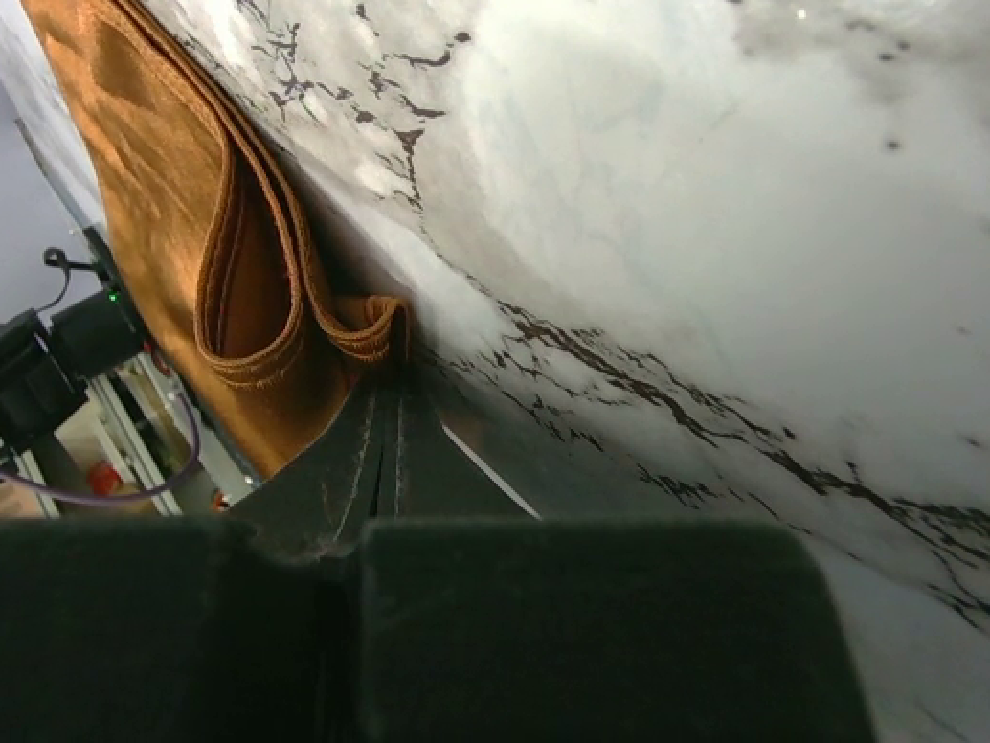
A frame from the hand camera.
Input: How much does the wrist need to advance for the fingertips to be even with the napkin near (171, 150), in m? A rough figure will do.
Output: 0.08 metres
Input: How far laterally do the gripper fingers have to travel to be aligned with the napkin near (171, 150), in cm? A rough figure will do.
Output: 6 centimetres to the left
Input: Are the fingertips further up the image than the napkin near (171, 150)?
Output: no
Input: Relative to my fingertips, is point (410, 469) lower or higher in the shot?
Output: lower
